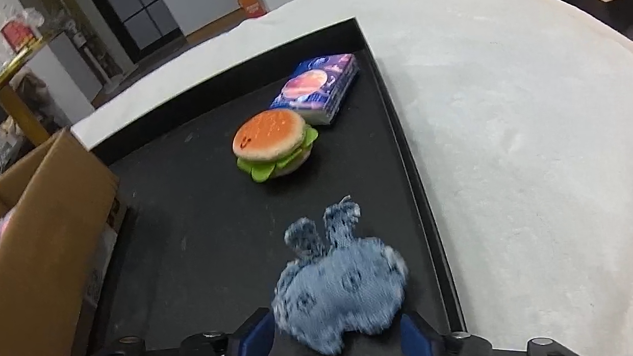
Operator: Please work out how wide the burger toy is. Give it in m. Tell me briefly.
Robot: The real width of the burger toy is roughly 0.047 m.
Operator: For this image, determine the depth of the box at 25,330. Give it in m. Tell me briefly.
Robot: From where the picture was taken, the box at 25,330 is about 0.152 m away.
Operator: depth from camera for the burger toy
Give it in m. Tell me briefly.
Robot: The burger toy lies at roughly 0.213 m from the camera.
